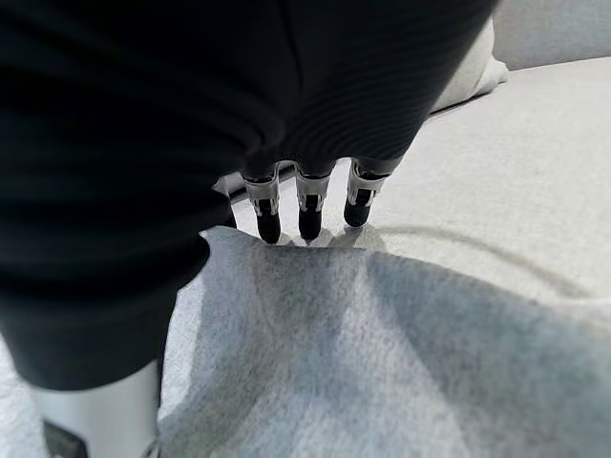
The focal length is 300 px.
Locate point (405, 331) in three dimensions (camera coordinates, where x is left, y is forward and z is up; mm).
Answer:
(-42, 112, -33)

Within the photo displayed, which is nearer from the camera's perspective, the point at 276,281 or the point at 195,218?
the point at 195,218

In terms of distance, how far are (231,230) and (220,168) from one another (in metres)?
0.127

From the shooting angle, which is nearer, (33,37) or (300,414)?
(33,37)

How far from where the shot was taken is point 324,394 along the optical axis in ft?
0.371

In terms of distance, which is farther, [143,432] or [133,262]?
[143,432]

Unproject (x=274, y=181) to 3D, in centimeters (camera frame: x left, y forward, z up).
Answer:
(0.7, 13.2, 2.7)

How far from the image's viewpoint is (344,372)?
11.3 centimetres

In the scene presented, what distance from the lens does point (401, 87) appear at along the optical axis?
6.6 centimetres

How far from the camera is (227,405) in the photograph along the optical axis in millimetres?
128

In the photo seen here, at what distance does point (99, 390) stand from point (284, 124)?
7.1 centimetres

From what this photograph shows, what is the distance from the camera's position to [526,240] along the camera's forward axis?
0.454 ft

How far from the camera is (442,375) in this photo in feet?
0.330

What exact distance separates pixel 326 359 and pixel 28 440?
136mm

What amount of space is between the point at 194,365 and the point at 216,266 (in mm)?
55

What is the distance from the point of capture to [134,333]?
0.060 metres

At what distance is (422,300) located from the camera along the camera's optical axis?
0.112 metres
